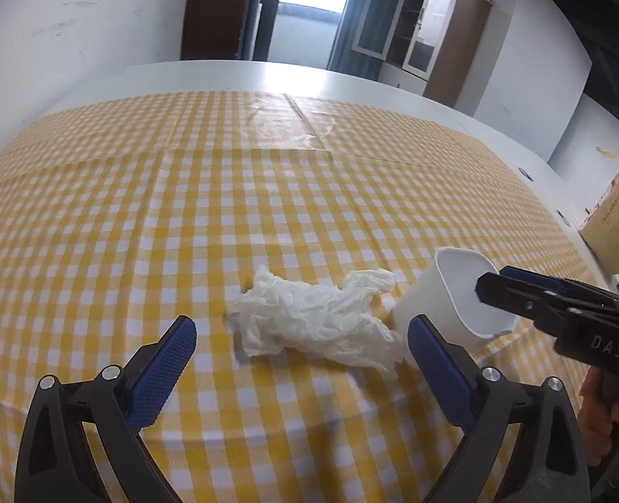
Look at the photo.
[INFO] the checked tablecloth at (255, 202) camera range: 22.1 cm.
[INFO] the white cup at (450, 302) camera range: 12.1 cm.
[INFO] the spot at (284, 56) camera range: 257.5 cm.
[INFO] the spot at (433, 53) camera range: 158.8 cm.
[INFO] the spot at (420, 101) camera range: 76.1 cm.
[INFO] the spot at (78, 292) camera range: 12.7 cm.
